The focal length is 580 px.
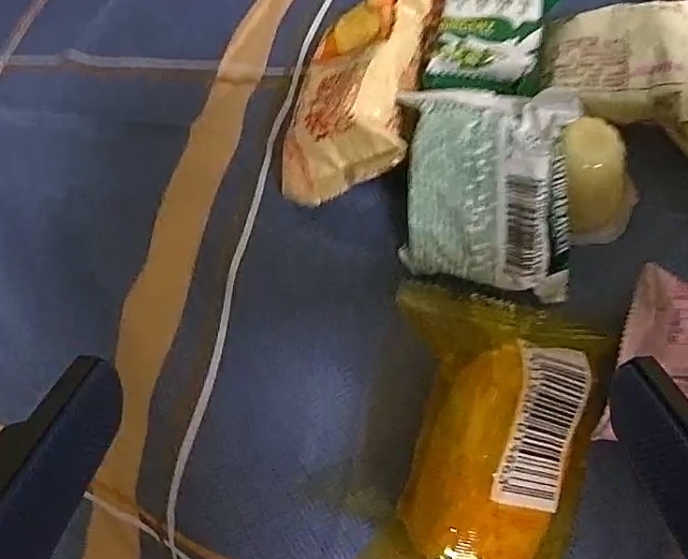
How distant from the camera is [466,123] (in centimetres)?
18.0

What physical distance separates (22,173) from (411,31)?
22.4cm

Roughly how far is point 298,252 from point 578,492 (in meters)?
0.140

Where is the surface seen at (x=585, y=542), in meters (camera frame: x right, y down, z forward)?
(0.081, 0.093, 0.172)

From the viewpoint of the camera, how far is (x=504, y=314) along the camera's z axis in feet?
0.599

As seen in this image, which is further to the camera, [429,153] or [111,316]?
[111,316]

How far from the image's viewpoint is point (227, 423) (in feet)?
0.703

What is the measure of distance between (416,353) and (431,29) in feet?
0.432

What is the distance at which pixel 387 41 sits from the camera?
21.0 cm

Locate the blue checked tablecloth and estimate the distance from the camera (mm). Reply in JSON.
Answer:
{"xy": [142, 78], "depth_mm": 289}

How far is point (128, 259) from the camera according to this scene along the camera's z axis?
249 millimetres

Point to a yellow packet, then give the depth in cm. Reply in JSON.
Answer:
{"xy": [498, 452], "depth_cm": 14.8}

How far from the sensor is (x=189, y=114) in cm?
27.2

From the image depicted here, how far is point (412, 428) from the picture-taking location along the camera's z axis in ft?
0.656

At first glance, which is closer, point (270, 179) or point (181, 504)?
point (181, 504)

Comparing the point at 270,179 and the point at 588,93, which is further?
the point at 270,179

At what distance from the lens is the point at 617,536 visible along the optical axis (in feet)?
0.557

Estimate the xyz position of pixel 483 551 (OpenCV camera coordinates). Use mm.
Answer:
(38, 77, 145)

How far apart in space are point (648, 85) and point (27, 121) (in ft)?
1.076

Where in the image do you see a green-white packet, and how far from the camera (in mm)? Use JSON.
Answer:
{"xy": [484, 199], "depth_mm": 183}
